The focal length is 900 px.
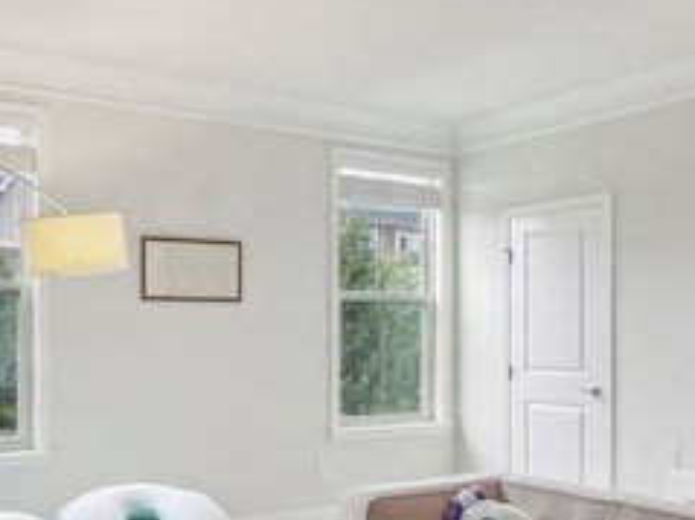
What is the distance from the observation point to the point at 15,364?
4.48 m

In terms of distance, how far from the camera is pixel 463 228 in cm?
614

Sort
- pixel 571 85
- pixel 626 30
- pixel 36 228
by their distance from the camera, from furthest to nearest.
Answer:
pixel 571 85, pixel 626 30, pixel 36 228

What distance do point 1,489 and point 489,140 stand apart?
362 cm

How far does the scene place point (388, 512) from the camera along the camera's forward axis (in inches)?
129

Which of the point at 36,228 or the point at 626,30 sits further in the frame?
the point at 626,30

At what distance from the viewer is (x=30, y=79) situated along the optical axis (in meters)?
4.56

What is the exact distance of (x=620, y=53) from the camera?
4.70 m

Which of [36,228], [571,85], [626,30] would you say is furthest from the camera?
[571,85]

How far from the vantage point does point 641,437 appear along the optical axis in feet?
16.3

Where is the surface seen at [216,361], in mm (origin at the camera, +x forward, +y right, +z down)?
(5080, -748, 588)

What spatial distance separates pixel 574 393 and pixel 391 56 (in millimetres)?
2226

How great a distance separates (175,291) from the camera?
4958 millimetres

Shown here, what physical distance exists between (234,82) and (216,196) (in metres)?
0.63

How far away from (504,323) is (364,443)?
1.17 metres

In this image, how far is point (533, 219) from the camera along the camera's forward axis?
5.64 m

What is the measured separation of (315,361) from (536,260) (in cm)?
149

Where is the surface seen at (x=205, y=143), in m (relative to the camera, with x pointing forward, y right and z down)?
(5.15, -0.81, -0.64)

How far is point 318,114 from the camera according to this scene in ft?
18.2

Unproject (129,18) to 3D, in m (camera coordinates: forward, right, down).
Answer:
(4.04, -0.96, -1.04)

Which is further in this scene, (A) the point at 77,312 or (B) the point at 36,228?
(A) the point at 77,312

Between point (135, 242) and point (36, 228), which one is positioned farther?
point (135, 242)

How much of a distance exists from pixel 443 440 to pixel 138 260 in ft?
7.99
